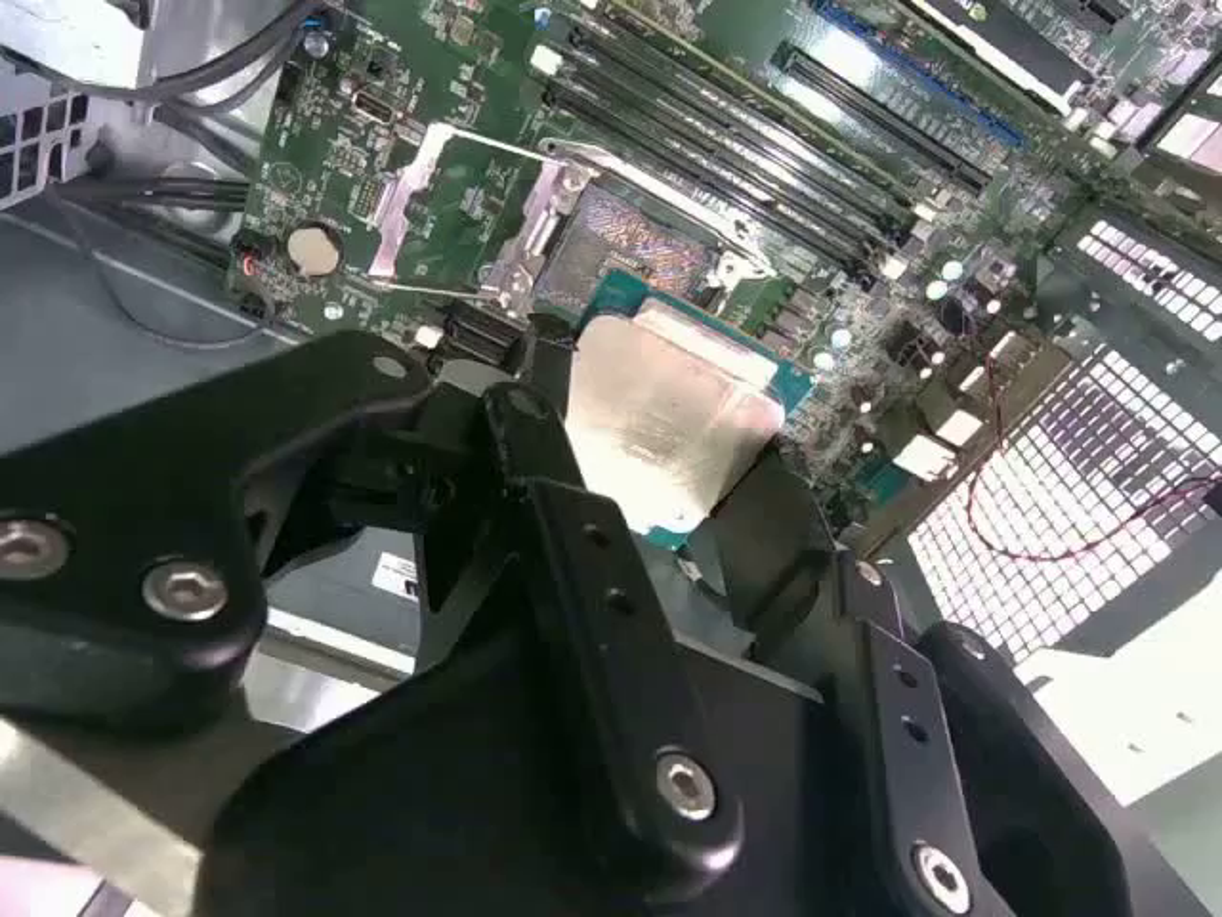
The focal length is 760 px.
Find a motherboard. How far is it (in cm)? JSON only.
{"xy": [825, 190], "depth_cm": 28.5}
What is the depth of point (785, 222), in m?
0.294
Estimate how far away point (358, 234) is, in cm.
30.1
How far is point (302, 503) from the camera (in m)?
0.097
